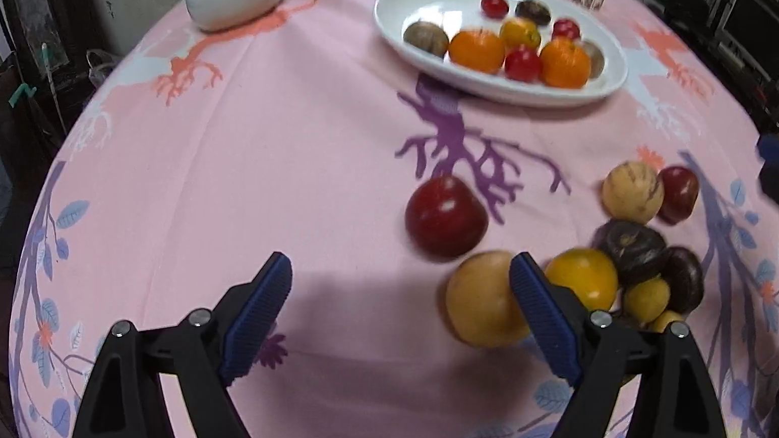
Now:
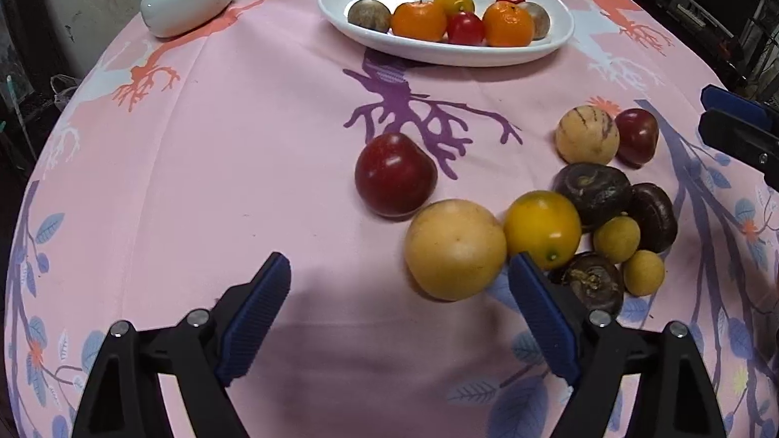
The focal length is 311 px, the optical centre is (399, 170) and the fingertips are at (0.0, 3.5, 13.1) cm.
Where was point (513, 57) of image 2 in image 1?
[568, 100]
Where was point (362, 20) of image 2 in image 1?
[419, 43]
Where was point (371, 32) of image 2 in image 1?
[428, 56]
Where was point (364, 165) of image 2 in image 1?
[417, 206]
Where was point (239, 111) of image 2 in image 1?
[285, 123]
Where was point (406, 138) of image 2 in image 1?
[460, 182]
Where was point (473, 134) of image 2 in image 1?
[525, 179]
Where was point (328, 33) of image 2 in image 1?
[381, 49]
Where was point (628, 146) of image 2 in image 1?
[669, 203]
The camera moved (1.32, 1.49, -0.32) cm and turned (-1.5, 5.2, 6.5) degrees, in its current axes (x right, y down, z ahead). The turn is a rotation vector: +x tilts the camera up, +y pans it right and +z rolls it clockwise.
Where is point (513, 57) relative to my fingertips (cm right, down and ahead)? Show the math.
Same point in image 1: (568, 100)
Lens distortion: large, but it has little effect on this depth
Corrected for the turn = (568, 100) rotated by (1.5, -5.2, -6.5) degrees = (525, 78)
Parallax in y = 78 - 57 = 21 px
Pixels from centre = 78 - 170 = -92 px
Depth = (focal length * move down - pixels from centre * move ahead) / parallax = (311 * 1.49 - (-92) * (-0.32)) / 21 = (463.39 - 29.44) / 21 = 433.95 / 21 = 20.7 cm
Right of the camera: about 8.4 cm
Down from the camera: about -8.3 cm
From the fingertips = (right, down, depth) - fingertips = (8.4, -8.3, 20.7) - (0.0, 3.5, 13.1) = (8.4, -11.8, 7.6) cm
Between the fingers? no
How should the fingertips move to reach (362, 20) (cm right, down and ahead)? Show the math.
Same point in image 1: (419, 43)
Lens distortion: too large to triangulate
Depth by eye: about 22.7 cm
Right of the camera: about -3.0 cm
Down from the camera: about -12.0 cm
From the fingertips = (right, down, depth) - fingertips = (-3.0, -12.0, 22.7) - (0.0, 3.5, 13.1) = (-3.0, -15.5, 9.6) cm
Between the fingers? no
